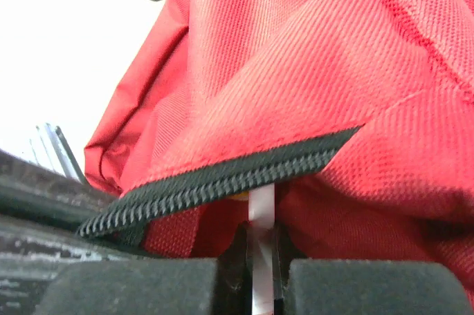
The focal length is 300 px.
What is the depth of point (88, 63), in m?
0.531
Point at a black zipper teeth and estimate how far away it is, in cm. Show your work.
Location: (127, 214)
Edges: (80, 226), (337, 150)
Size in the image = √((337 − 80)² + (226 − 150)²) = 268 px
True size ≈ 5.3 cm
Depth = focal length × true size ÷ size in the image = 300 × 5.3 ÷ 268 = 5.9 cm
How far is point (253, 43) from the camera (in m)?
0.092
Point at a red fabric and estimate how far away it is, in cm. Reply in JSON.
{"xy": [276, 64], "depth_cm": 6.2}
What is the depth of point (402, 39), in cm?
6.6
